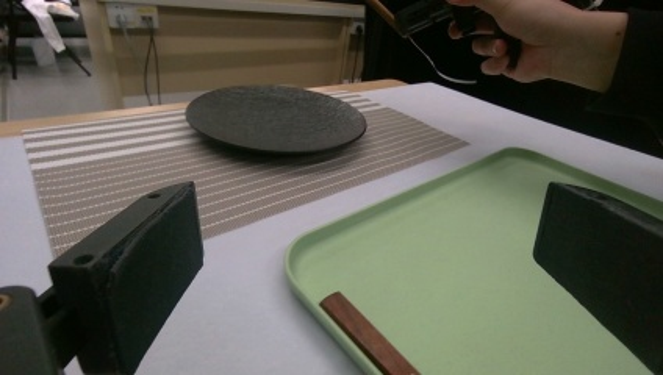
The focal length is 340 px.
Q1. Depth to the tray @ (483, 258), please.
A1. 0.258 m

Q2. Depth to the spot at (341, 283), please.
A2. 0.219 m

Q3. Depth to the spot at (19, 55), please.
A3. 2.725 m

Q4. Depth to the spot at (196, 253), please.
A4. 0.091 m

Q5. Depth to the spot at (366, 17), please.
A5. 1.580 m

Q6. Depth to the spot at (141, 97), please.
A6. 1.436 m

